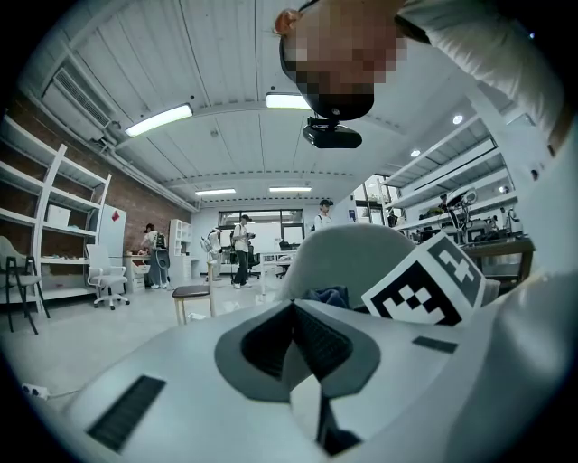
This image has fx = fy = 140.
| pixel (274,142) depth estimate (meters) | 2.44 |
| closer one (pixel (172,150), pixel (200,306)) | pixel (200,306) |
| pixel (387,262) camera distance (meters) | 0.26 |
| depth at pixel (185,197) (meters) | 4.21 |
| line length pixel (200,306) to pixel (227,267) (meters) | 3.30 |
